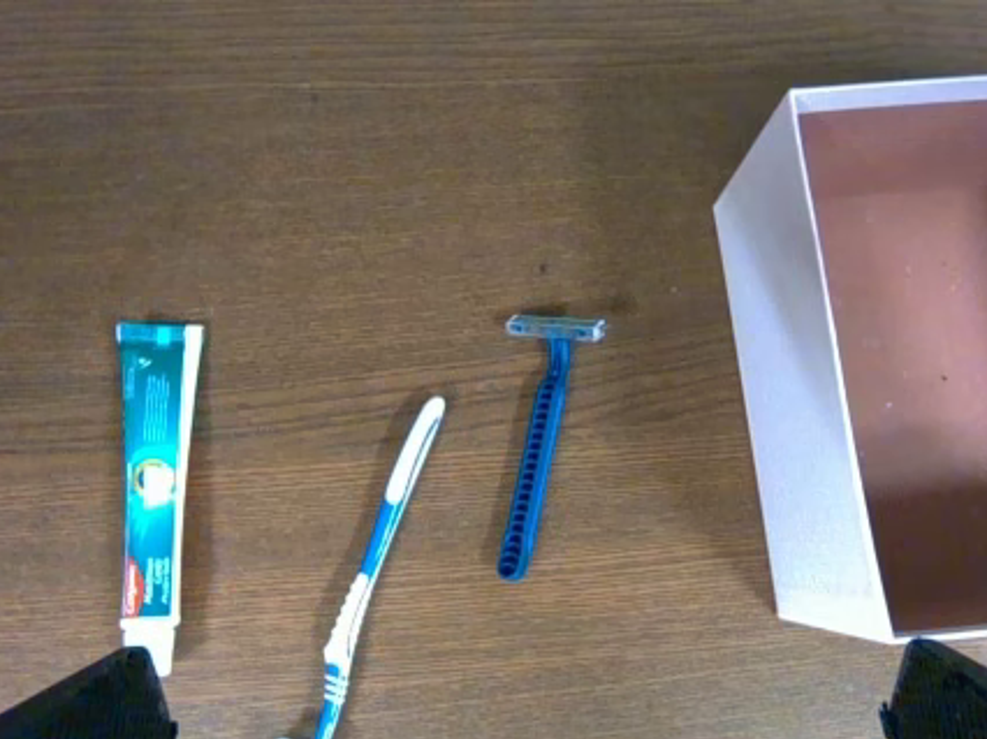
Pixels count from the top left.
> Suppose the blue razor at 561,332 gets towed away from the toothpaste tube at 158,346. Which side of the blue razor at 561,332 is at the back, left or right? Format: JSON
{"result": "left"}
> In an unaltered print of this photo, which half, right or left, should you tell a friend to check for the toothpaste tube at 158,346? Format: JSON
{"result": "left"}
